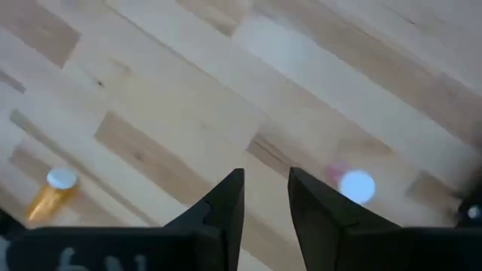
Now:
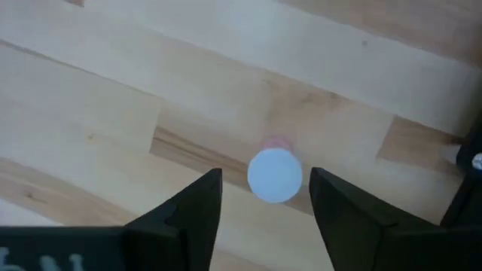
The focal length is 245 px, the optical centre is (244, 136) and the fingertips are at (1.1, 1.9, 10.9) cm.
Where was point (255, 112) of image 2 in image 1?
[331, 143]
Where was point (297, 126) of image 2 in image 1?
[356, 160]
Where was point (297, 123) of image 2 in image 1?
[356, 158]
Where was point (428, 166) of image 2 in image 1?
[437, 209]
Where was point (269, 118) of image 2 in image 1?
[339, 150]
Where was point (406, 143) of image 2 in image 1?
[426, 191]
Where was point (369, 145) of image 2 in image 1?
[400, 185]
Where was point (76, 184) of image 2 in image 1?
[180, 159]
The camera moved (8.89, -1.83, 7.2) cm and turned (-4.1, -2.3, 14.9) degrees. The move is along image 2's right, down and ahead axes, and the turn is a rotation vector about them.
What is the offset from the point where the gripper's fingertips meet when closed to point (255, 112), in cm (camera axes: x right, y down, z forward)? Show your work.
Same point in image 1: (331, 143)
Lens distortion: small
With the camera's turn undone = (331, 143) rotated by (4.1, 2.3, -14.9) degrees = (339, 101)
Shift in x = 339 − 255 = 84 px
Pixels from centre = 339 − 244 = 95 px
Depth = (focal length × move right − pixels from centre × move ahead) / shift = (245 × 8.89 − 95 × 7.2) / 84 = (2178.05 − 684) / 84 = 1494.05 / 84 = 17.8 cm
Right of the camera = (x − centre x) × depth / focal length = (255 − 244) × 17.8 / 245 = 0.8 cm
Down from the camera = (y − centre y) × depth / focal length = (112 − 136) × 17.8 / 245 = -1.7 cm
From the fingertips = (right, down, depth) − fingertips = (0.8, -1.7, 17.8) − (1.1, 1.9, 10.9) = (-0.3, -3.6, 6.9) cm
Between the fingers? no
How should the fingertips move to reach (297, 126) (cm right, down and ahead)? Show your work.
Same point in image 1: (356, 160)
Lens distortion: small
With the camera's turn undone = (356, 160) rotated by (4.1, 2.3, -14.9) degrees = (368, 111)
Shift in x = 368 − 297 = 71 px
Pixels from centre = 368 − 244 = 124 px
Depth = (focal length × move right − pixels from centre × move ahead) / shift = (245 × 8.89 − 124 × 7.2) / 71 = (2178.05 − 892.8) / 71 = 1285.25 / 71 = 18.1 cm
Right of the camera = (x − centre x) × depth / focal length = (297 − 244) × 18.1 / 245 = 3.9 cm
Down from the camera = (y − centre y) × depth / focal length = (126 − 136) × 18.1 / 245 = -0.7 cm
From the fingertips = (right, down, depth) − fingertips = (3.9, -0.7, 18.1) − (1.1, 1.9, 10.9) = (2.8, -2.6, 7.2) cm
Between the fingers? no
